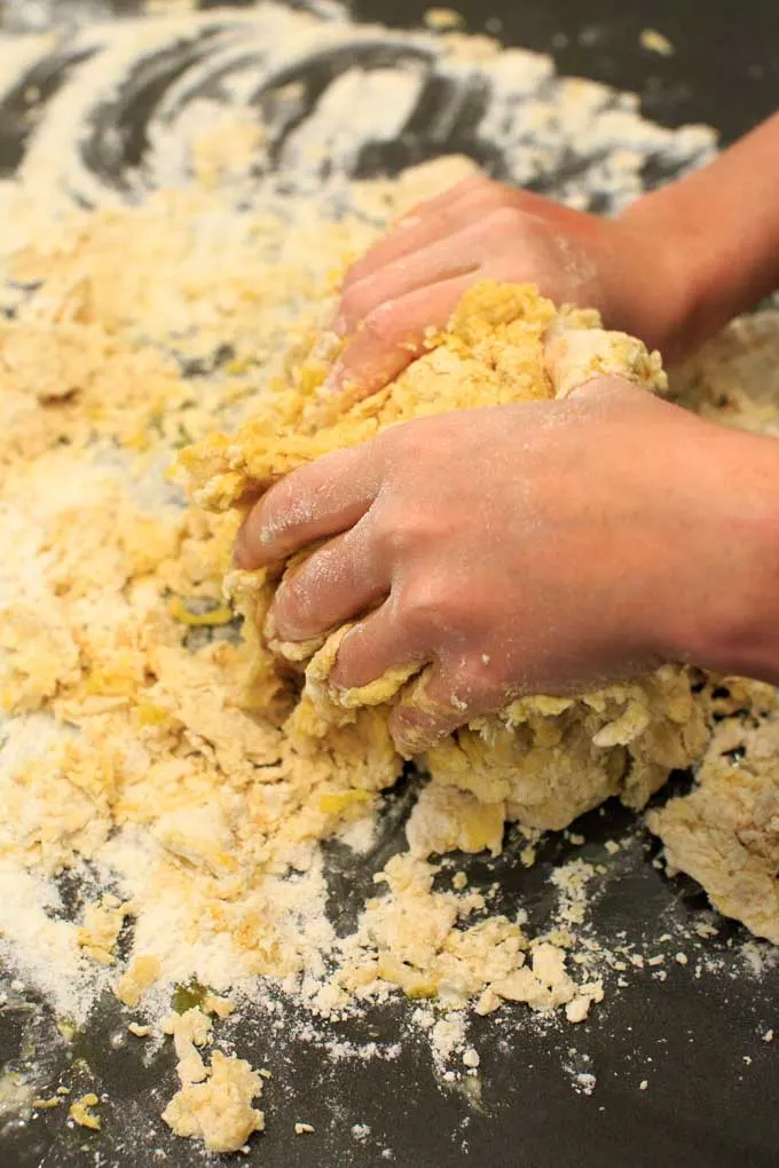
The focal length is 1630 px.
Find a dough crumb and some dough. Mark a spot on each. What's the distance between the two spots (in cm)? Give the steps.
Dough crumb: pixel (219, 1105), depth: about 48.5 cm
Dough: pixel (528, 731), depth: about 52.5 cm
Difference in the image plane: about 14.4 cm
Depth difference = 52.5 - 48.5 = 4.0 cm
Straight-line distance = sqrt(difference in the image plane^2 + depth difference^2) = sqrt(14.4^2 + 4.0^2) = 14.9 cm
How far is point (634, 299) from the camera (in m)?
0.57
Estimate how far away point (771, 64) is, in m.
0.78
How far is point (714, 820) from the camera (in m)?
0.54
